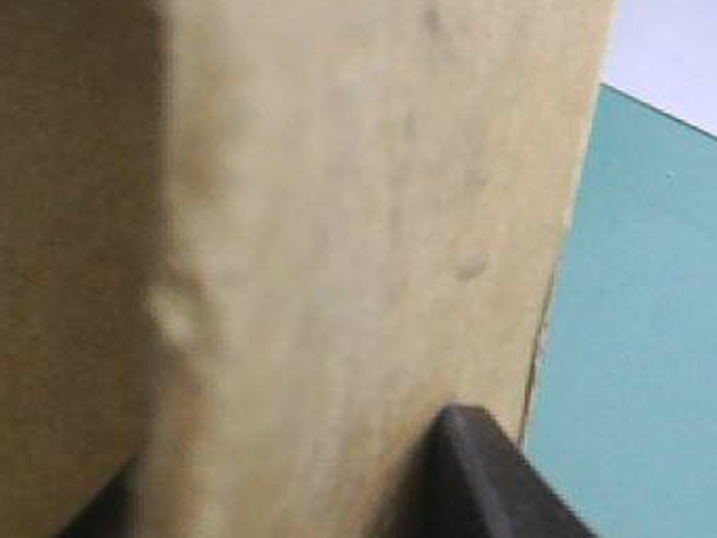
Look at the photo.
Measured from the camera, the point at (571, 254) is 49.4 cm away.
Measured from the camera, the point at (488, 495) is 9.8 cm away.
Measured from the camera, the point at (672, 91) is 55.0 cm away.
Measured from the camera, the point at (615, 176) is 51.6 cm away.
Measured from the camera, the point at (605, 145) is 52.5 cm away.
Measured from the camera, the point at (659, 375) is 46.5 cm away.
